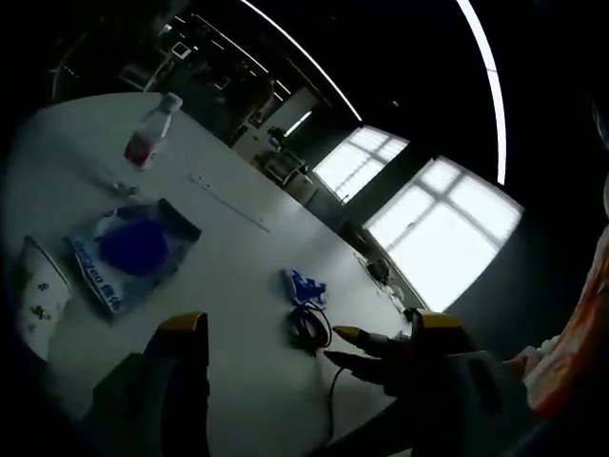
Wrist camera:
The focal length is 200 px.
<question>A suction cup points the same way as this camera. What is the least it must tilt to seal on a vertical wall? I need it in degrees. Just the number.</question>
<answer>14</answer>
